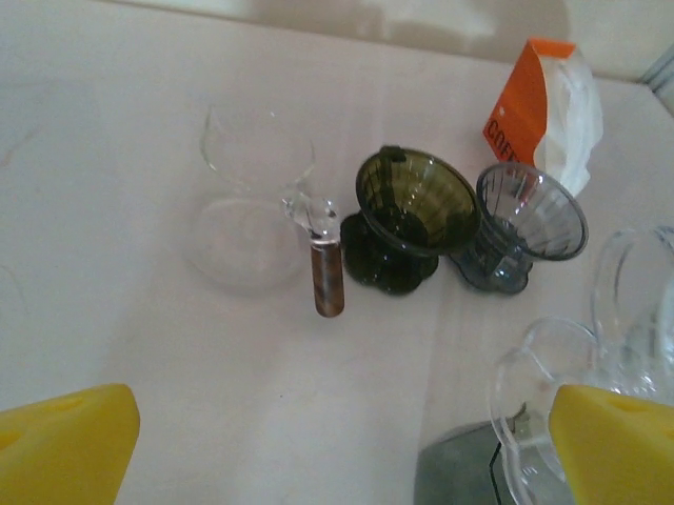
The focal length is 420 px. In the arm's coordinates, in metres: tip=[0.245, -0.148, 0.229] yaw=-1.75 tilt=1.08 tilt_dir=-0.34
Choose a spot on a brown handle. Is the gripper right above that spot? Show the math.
Brown handle: at (326, 255)
Spot straight below the gripper: (253, 491)
Error right in the image: about 0.026 m
Error up in the image: about 0.132 m
Image right, in the arm's axes = (cos(yaw), sin(yaw)) = (cos(-1.75), sin(-1.75)) = (-0.178, -0.984)
Image up, in the arm's axes = (-sin(yaw), cos(yaw)) = (0.984, -0.178)
Move = error right * image right + error up * image up = 0.026 * (-0.178, -0.984) + 0.132 * (0.984, -0.178) = (0.125, -0.049) m
New position = tip + move = (0.245, -0.148) + (0.125, -0.049) = (0.370, -0.197) m
Length of the move = sqrt(0.125^2 + (-0.049)^2) = 0.134 m
Lined up (within 0.02 m)? 0.134 >= 0.02, so no
